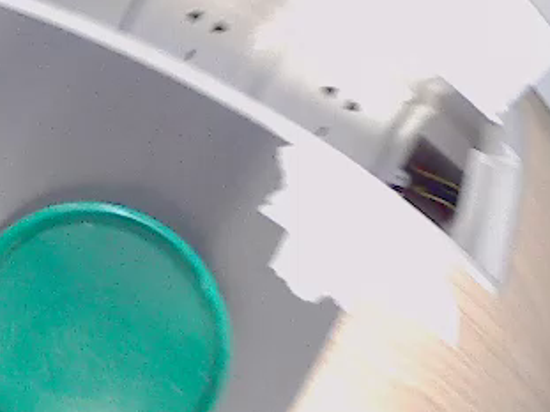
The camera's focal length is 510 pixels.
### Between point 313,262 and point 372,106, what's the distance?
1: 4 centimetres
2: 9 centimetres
2

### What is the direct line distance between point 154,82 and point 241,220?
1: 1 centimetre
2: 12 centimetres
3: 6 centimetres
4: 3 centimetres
3

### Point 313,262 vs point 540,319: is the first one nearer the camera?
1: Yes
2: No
1

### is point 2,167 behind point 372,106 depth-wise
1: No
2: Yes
1

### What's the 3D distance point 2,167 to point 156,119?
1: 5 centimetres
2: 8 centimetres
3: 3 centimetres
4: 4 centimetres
1

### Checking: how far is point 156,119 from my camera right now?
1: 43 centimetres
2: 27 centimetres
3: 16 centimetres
3

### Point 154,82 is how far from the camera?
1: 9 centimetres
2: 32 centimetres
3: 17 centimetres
3

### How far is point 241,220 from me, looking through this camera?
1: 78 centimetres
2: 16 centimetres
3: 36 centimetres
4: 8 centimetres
2

